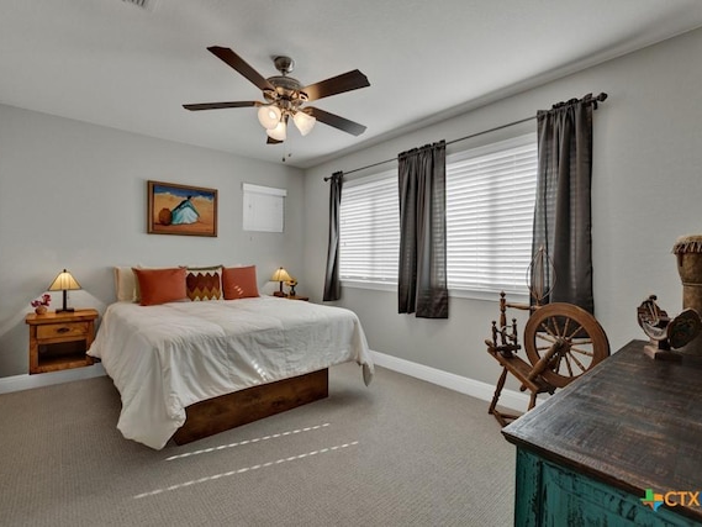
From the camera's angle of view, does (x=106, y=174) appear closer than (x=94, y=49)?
No

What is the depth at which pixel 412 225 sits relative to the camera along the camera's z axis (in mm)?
3605

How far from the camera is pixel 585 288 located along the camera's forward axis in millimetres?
2403

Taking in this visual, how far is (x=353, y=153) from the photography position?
4.52 metres

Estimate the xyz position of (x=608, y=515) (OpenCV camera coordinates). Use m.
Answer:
(0.42, 0.41, 0.57)

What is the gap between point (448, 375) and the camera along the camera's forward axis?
3320mm

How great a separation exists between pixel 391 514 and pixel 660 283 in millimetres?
2092

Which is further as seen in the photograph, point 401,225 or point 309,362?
point 401,225

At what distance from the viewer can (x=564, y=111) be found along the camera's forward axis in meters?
2.52

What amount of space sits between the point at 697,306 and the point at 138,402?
8.88 ft

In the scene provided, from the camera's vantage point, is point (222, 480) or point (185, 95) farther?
point (185, 95)

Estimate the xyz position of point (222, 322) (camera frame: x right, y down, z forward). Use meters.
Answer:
(-0.93, 0.43, 2.60)

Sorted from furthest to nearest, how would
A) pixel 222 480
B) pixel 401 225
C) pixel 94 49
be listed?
pixel 401 225, pixel 94 49, pixel 222 480

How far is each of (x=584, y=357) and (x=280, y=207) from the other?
406cm

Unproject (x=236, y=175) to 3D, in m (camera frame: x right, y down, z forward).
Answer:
(-1.51, -1.16, 4.70)

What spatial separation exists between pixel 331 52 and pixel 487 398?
2.95 meters

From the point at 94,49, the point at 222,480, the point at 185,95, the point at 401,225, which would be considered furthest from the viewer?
the point at 401,225

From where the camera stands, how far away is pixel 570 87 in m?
2.57

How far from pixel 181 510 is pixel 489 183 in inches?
122

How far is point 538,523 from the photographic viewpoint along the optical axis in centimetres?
64

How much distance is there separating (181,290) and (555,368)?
11.4 ft

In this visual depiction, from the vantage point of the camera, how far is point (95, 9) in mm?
2019

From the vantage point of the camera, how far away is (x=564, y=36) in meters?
2.15
